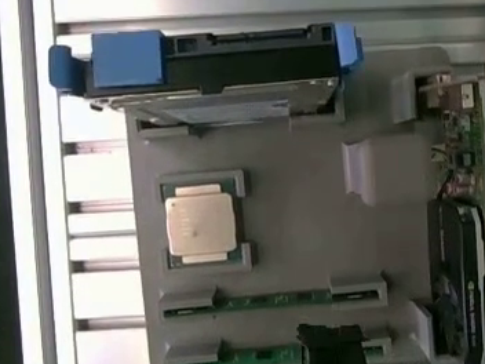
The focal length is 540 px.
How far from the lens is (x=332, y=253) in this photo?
358mm

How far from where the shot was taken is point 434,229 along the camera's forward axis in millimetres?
316

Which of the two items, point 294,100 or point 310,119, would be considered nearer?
point 294,100

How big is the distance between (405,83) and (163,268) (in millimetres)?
192

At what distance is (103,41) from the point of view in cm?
21.2

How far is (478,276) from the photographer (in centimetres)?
28.0

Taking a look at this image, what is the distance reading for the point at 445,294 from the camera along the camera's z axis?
1.014 feet

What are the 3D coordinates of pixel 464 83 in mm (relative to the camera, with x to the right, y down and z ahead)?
(114, -51, 267)

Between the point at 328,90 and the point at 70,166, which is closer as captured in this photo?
the point at 328,90

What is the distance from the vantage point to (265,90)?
219 millimetres

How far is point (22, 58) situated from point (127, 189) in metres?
0.112

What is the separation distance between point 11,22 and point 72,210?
0.131 metres

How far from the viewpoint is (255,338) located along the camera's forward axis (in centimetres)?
36.6

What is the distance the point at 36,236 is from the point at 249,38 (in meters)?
0.242

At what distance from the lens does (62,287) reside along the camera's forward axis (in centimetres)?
38.4

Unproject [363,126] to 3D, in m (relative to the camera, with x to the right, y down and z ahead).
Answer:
(0.081, -0.037, 0.355)

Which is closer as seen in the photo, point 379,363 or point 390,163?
point 390,163

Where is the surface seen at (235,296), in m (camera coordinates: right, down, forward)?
(-0.003, 0.076, 0.365)

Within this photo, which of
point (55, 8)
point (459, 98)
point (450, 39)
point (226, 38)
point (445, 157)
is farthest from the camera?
point (55, 8)

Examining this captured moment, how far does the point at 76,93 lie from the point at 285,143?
0.170m

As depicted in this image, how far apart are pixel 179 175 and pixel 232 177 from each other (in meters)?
0.033

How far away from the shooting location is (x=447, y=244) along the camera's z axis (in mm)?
299

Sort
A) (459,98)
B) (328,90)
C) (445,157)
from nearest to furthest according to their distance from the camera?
1. (328,90)
2. (459,98)
3. (445,157)
